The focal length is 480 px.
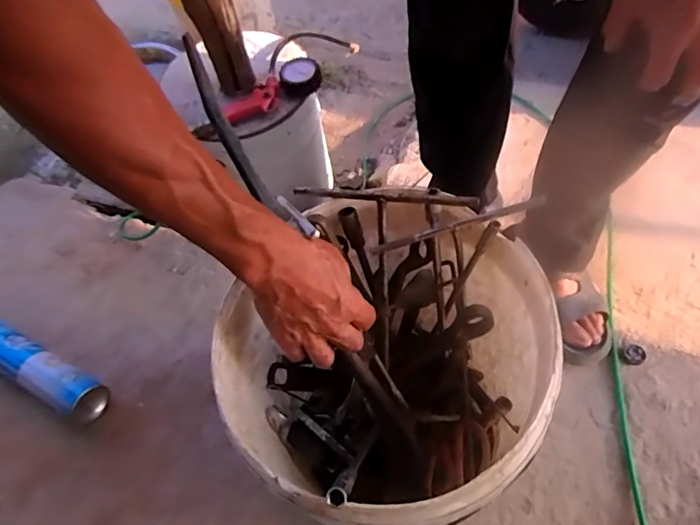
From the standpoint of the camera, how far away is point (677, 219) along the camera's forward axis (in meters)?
0.91

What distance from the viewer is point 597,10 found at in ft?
4.23

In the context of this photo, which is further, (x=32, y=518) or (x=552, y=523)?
(x=32, y=518)

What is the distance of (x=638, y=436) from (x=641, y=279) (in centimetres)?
28.7

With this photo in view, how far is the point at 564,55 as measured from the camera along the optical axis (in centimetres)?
142.3

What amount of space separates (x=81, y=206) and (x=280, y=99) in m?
0.59

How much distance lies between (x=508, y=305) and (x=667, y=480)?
386 millimetres

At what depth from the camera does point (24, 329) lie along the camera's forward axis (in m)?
0.88

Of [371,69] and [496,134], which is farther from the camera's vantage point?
[371,69]

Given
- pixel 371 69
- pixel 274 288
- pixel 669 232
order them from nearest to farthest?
pixel 274 288
pixel 669 232
pixel 371 69

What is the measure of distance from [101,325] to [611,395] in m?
0.87

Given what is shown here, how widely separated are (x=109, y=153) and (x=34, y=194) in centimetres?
112.0

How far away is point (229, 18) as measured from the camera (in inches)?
29.94

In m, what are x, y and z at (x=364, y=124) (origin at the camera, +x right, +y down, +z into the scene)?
(0.044, -0.393, 1.356)

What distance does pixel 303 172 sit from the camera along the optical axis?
0.97 metres

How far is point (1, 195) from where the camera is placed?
3.912 feet

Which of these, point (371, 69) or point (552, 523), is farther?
point (371, 69)

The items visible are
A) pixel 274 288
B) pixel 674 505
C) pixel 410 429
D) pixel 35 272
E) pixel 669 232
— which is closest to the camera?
pixel 274 288

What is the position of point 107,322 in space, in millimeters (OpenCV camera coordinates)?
(-448, 111, 896)

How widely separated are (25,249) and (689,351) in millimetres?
1292

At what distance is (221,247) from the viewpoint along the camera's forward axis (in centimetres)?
35.3

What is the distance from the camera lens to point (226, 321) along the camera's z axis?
0.46 m

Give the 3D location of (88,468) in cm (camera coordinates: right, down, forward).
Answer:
(-41.0, 32.4, 76.1)
